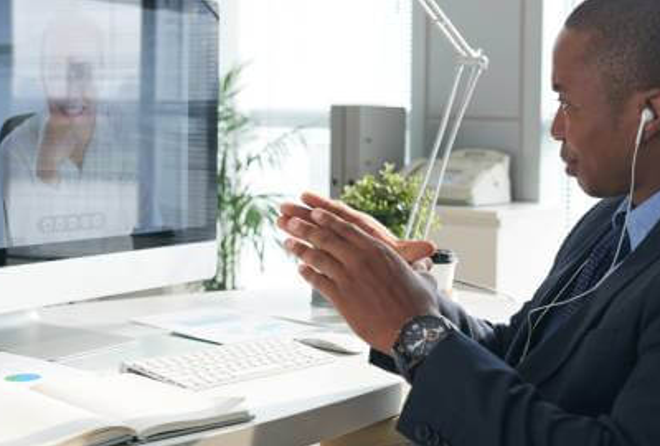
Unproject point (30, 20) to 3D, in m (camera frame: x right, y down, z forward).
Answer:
(-0.47, -0.32, 1.79)

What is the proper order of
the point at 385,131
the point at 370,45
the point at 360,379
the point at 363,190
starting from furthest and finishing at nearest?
the point at 370,45 → the point at 385,131 → the point at 363,190 → the point at 360,379

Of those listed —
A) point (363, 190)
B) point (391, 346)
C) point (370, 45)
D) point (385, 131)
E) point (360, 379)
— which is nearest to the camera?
point (391, 346)

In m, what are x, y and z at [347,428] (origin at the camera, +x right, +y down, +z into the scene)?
(0.02, 0.28, 1.58)

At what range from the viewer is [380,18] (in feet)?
15.0

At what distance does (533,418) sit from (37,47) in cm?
102

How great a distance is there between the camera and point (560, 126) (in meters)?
1.50

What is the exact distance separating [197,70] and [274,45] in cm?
290

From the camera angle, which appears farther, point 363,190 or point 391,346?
point 363,190

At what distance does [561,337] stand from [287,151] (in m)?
3.58

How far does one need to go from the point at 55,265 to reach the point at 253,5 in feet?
11.1

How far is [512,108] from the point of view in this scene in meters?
4.07

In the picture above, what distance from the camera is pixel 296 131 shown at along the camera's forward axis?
4824 millimetres

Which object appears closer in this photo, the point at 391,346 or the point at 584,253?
the point at 391,346

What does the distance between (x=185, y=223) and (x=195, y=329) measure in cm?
22

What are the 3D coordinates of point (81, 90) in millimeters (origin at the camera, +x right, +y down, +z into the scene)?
(-405, -217, 1867)

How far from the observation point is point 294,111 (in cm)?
492

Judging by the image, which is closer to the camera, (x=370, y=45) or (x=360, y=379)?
(x=360, y=379)

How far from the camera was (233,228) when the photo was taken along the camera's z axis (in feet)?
15.2

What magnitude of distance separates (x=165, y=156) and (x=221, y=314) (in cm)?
32

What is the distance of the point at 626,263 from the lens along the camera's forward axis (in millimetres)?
1363

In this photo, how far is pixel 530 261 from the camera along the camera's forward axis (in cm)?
376

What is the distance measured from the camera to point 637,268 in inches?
52.7
